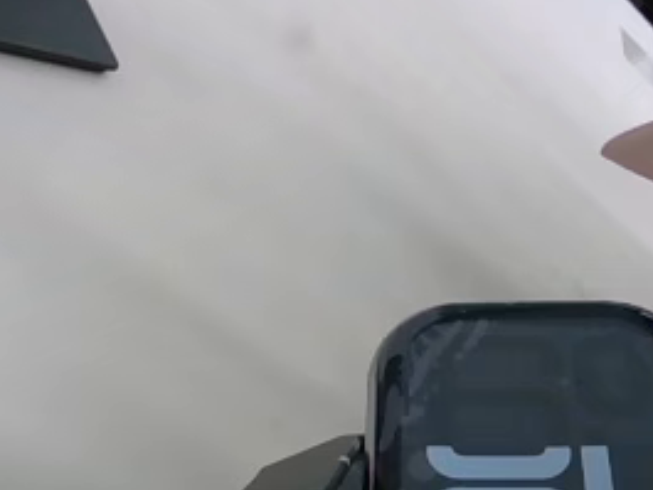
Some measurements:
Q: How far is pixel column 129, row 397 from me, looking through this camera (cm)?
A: 18.8cm
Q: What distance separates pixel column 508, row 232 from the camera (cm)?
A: 33.7cm
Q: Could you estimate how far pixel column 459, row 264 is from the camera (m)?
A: 0.301m
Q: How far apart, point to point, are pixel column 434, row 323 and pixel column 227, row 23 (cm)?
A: 22.0cm
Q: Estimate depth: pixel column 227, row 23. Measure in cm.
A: 30.7cm
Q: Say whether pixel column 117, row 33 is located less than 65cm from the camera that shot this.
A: Yes
